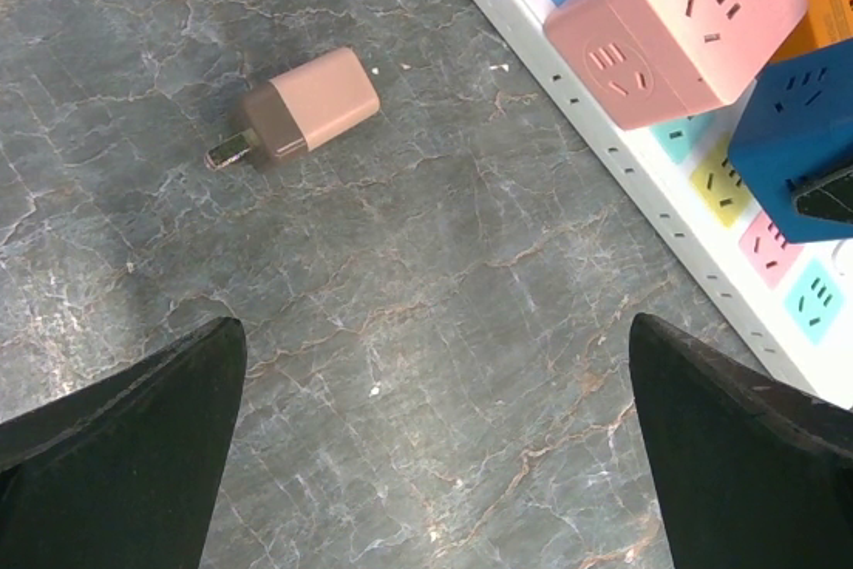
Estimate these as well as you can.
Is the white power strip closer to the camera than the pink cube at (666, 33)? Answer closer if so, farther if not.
farther
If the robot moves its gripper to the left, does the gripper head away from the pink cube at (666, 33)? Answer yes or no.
yes
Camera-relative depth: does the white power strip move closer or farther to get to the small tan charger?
closer
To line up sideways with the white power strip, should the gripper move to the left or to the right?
right
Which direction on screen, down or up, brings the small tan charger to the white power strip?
down
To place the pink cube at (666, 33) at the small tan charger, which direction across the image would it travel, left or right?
left
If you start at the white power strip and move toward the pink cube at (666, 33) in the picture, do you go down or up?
up
